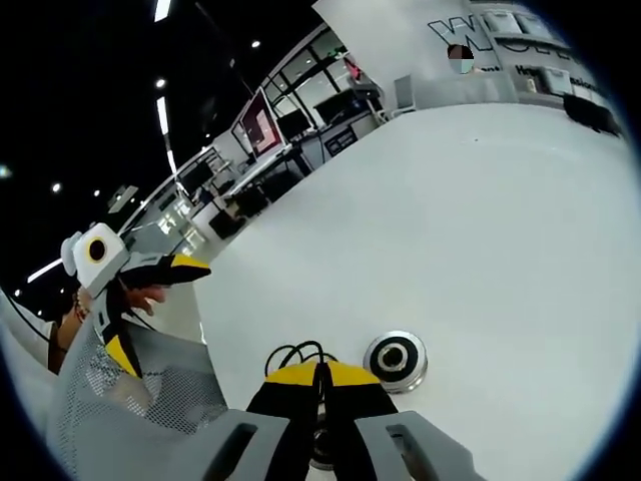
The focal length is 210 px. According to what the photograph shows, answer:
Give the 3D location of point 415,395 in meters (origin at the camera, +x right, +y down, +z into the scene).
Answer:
(0.060, 0.089, 0.107)

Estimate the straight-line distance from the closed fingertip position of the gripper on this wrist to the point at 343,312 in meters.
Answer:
0.07

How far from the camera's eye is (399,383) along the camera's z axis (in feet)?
0.34

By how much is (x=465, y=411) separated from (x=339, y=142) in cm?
217.8

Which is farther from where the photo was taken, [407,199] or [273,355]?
[407,199]

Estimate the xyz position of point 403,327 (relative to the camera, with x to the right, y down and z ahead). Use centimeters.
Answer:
(6.2, 5.3, 14.9)

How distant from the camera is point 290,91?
3088 millimetres

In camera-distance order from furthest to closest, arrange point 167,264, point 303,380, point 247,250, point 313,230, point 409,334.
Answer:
point 247,250, point 313,230, point 167,264, point 409,334, point 303,380

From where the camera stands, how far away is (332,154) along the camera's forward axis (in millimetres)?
1893

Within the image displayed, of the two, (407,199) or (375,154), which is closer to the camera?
(407,199)

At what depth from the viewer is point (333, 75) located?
2.51m

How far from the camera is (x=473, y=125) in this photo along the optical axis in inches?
14.72

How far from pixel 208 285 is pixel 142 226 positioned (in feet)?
16.97

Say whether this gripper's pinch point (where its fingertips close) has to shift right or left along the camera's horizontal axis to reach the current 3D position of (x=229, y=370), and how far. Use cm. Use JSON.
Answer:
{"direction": "left", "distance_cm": 10.8}

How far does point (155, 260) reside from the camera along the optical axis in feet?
0.62

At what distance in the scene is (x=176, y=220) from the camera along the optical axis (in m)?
4.04

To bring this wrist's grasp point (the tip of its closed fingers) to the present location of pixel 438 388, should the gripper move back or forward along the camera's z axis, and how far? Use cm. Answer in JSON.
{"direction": "back", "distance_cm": 2.4}

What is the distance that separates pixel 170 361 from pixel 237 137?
5.46 metres

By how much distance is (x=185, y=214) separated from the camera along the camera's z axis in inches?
161.57

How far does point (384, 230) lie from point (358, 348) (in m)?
0.15

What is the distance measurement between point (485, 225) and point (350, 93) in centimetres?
317.2

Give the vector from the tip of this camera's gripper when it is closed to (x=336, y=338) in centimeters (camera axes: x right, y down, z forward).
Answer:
(0.8, 0.7, 4.7)

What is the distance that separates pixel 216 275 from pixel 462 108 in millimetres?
1023

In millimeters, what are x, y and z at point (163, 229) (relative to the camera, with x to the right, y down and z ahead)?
(-3699, -644, 3928)

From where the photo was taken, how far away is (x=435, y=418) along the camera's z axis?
0.288ft

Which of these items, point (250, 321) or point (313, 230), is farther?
point (313, 230)

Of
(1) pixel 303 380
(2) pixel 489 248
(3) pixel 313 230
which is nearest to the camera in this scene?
(1) pixel 303 380
